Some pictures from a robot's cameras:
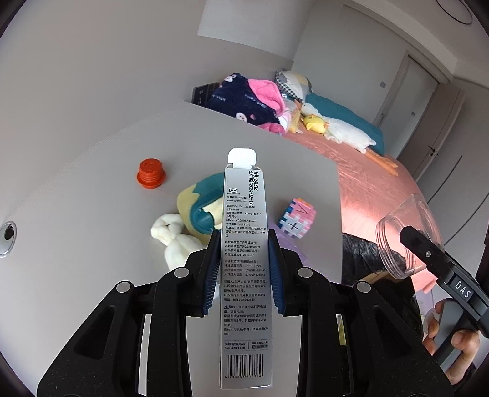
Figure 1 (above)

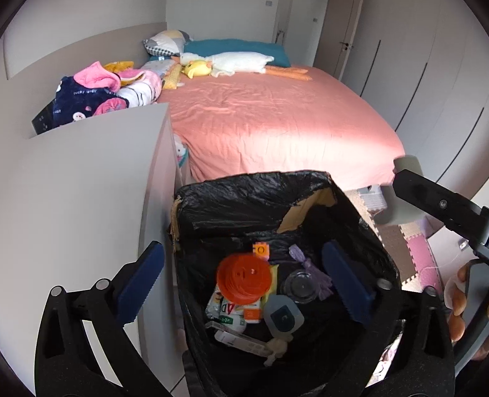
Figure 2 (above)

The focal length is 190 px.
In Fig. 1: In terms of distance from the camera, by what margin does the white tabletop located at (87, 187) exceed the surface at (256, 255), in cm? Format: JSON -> {"answer_cm": 11.8}
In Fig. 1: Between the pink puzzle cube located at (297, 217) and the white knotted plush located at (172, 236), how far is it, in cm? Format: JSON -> {"answer_cm": 15.6}
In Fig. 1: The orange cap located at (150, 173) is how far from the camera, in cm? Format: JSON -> {"answer_cm": 24.1}
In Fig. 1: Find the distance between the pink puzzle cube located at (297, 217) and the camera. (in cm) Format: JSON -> {"answer_cm": 24.7}
